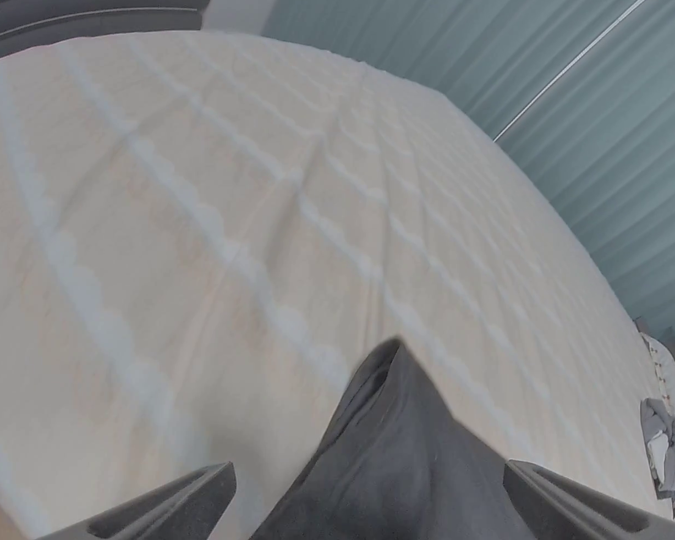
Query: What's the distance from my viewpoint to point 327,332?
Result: The camera is 155 mm from point 327,332.
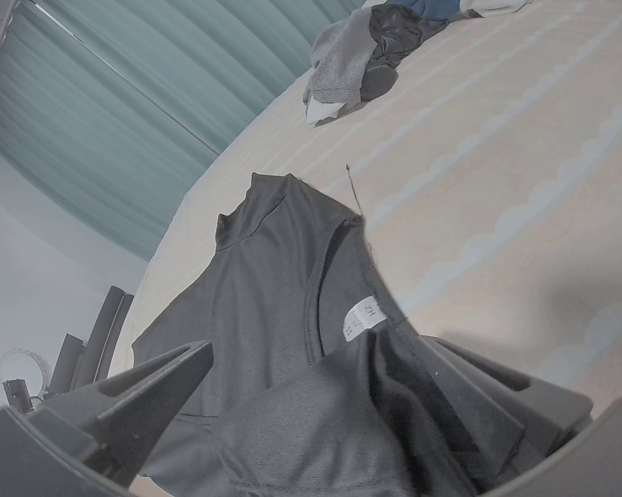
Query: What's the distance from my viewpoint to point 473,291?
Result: The camera is 105 mm from point 473,291.
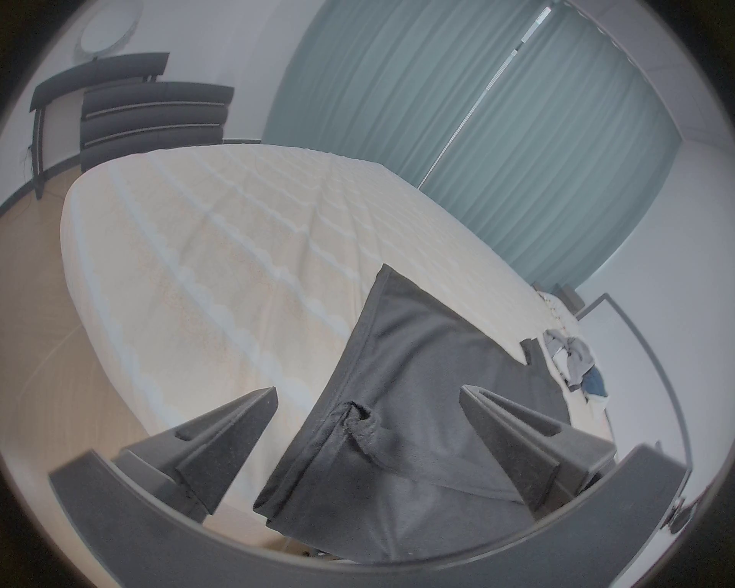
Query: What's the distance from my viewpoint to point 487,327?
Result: The camera is 358 mm from point 487,327.
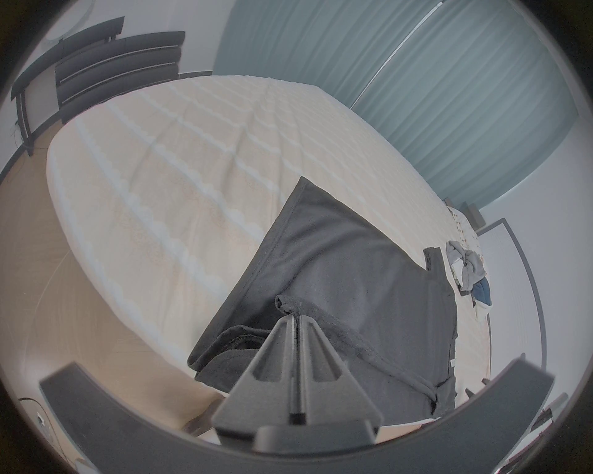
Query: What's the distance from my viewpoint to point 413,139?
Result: The camera is 1073 mm from point 413,139.
